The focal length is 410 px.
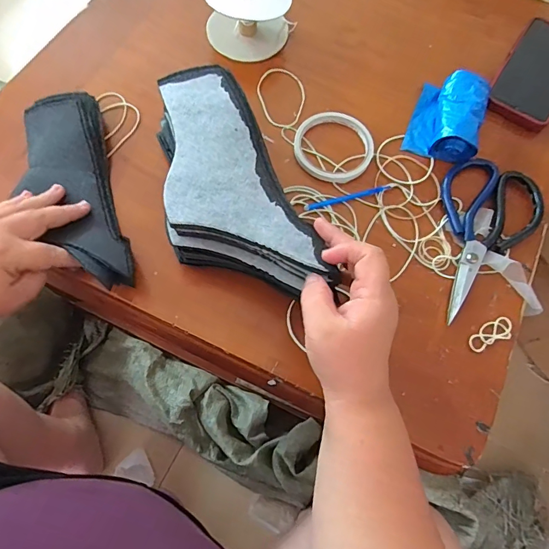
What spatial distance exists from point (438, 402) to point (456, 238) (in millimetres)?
170

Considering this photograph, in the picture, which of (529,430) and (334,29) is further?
(529,430)

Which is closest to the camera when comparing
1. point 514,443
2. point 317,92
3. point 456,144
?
point 456,144

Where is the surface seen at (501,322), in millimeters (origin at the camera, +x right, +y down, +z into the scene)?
(224, 47, 407)

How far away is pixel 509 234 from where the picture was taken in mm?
433

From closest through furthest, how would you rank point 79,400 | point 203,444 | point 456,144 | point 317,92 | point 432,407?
1. point 432,407
2. point 456,144
3. point 317,92
4. point 203,444
5. point 79,400

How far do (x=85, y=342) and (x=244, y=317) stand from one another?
1.585ft

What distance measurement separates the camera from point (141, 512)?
1.026 feet

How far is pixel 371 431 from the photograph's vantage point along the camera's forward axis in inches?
11.23

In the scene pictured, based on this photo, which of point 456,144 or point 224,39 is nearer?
point 456,144

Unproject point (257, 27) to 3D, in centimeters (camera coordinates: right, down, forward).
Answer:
(-2.1, -31.5, 52.4)

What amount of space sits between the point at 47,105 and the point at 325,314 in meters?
0.382

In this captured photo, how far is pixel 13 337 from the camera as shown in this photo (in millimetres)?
610

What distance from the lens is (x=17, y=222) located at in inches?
14.01

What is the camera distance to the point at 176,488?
0.718 meters

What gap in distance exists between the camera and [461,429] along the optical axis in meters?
0.371

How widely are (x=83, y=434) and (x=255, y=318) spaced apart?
45.4 centimetres

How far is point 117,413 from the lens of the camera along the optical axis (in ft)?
2.439

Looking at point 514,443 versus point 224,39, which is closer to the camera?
point 224,39

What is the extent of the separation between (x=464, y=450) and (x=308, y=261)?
22.4 cm

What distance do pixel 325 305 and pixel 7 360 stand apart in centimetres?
54.1

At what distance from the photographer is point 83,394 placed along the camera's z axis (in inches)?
29.40

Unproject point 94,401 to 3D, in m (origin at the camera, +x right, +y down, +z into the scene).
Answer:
(-0.331, 0.233, 0.757)
